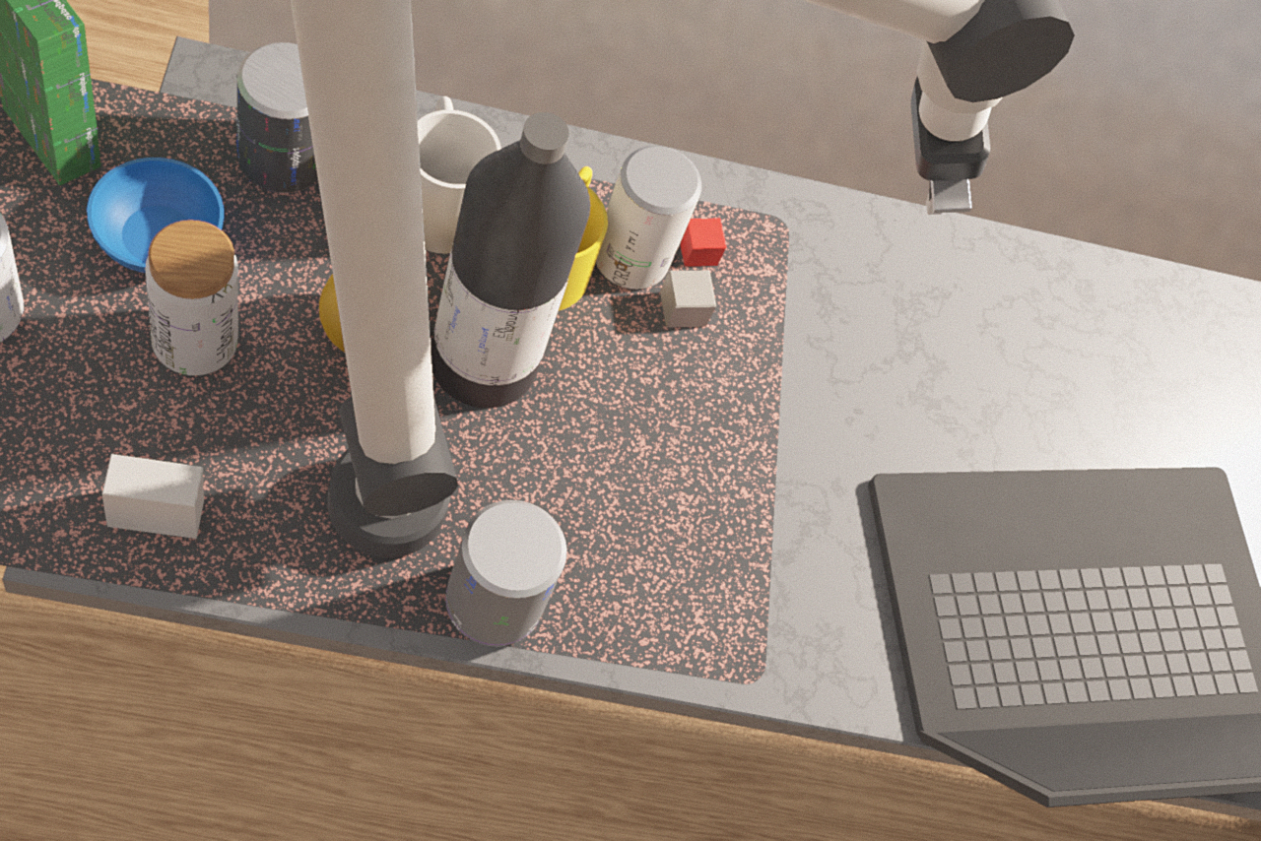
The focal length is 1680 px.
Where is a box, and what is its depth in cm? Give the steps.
Pixel: (154, 496)
Endpoints: (104, 489), (202, 503)
Apparent size = sqrt((202 - 104)**2 + (503 - 489)**2) = 99 px
Actual size ~ 6.9 cm
Distance = focal length * actual size / apparent size = 1680 * 6.9 / 99 = 117.1 cm
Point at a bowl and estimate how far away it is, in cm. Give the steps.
Pixel: (148, 206)
Endpoints: (96, 239), (206, 176)
Apparent size = sqrt((206 - 96)**2 + (239 - 176)**2) = 127 px
Actual size ~ 10.0 cm
Distance = focal length * actual size / apparent size = 1680 * 10.0 / 127 = 132.3 cm
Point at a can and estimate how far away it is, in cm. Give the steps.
Pixel: (647, 216)
Endpoints: (609, 204), (684, 231)
Apparent size = sqrt((684 - 609)**2 + (231 - 204)**2) = 80 px
Actual size ~ 6.4 cm
Distance = focal length * actual size / apparent size = 1680 * 6.4 / 80 = 134.4 cm
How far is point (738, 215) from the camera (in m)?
1.48
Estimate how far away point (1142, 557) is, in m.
1.40
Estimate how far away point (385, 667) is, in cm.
212.7
